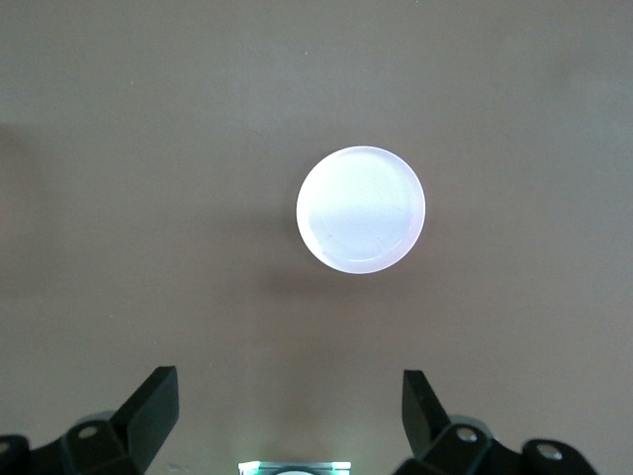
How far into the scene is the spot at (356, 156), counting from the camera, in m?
0.539 metres
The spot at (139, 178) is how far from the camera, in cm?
55.0 centimetres
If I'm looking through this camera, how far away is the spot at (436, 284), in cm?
59.4 centimetres
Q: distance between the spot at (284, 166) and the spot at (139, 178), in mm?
209 millimetres
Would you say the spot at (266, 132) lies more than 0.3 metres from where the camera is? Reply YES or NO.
YES
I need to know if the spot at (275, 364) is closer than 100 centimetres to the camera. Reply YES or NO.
YES
